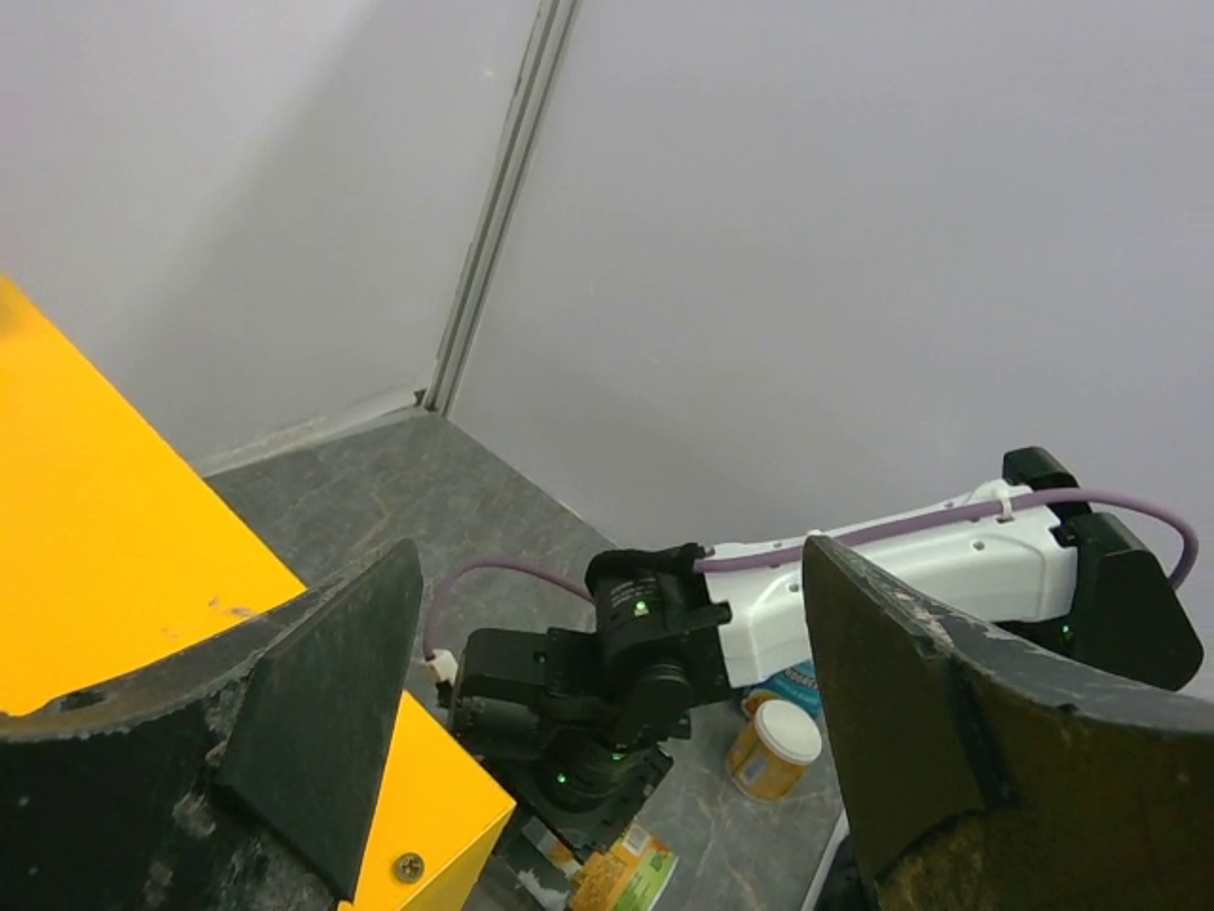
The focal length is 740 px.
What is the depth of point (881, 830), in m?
0.101
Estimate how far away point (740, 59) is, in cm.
76.6
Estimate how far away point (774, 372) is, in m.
0.845
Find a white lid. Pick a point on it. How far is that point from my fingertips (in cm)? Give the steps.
Where the fingertips would meet: at (606, 550), depth ≈ 14.9 cm
White lid: at (786, 725), depth ≈ 68.3 cm
Ahead = object depth − fingertip depth = 68.3 − 14.9 = 53.4 cm
Right of the fingertips ≈ 15.8 cm
Down from the fingertips ≈ 23.3 cm
Straight-line distance = √(ahead² + right² + down²) = √(53.4² + 15.8² + 23.3²) = 60.4 cm
